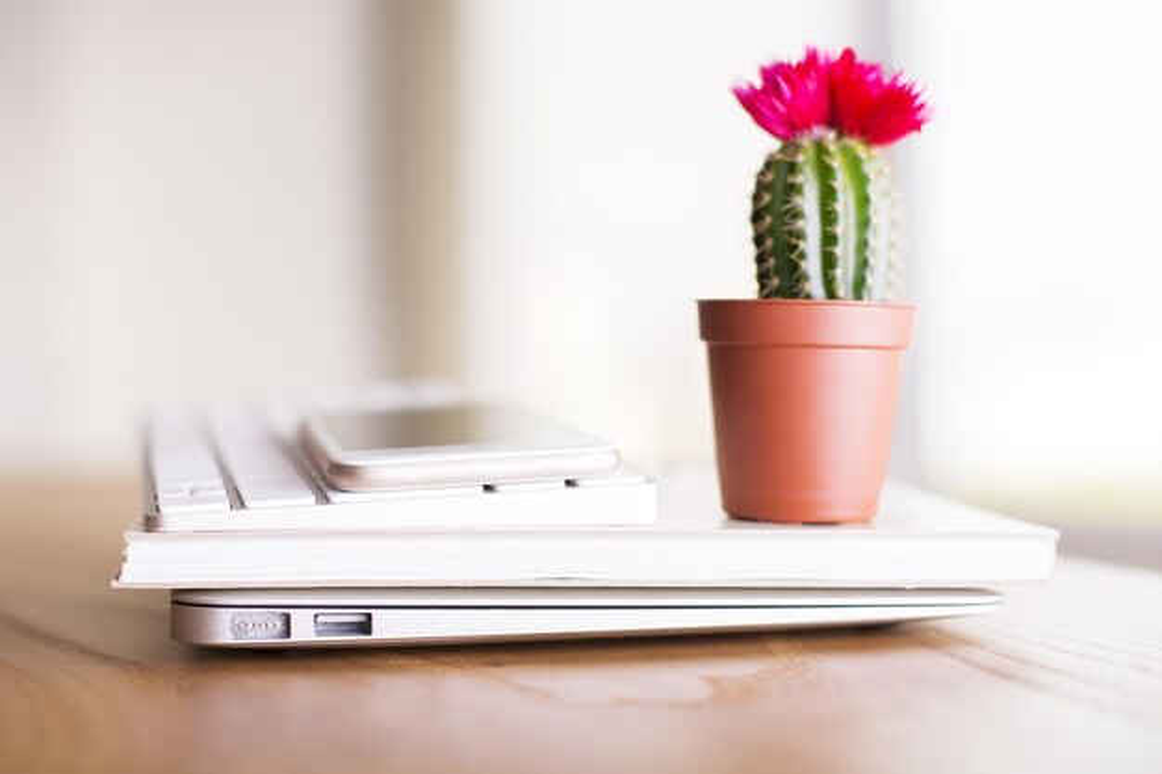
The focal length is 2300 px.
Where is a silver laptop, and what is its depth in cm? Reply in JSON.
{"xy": [533, 611], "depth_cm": 54.5}
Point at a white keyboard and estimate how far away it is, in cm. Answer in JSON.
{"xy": [299, 498], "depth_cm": 52.6}
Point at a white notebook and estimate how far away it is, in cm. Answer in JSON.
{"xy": [620, 555], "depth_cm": 53.9}
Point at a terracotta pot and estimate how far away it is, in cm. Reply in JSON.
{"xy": [804, 405], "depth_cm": 58.7}
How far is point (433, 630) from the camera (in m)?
0.540
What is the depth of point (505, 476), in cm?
53.7
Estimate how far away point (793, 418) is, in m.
0.589
